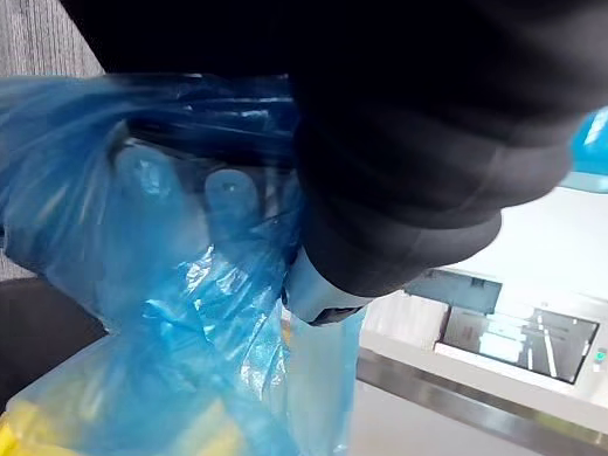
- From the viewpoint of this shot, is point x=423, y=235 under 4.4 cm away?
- no
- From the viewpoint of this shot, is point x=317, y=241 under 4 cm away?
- no
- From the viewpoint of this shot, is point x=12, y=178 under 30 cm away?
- yes
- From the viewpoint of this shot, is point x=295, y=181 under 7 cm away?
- no
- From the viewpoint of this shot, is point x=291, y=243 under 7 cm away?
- no
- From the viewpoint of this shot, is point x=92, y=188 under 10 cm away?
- no
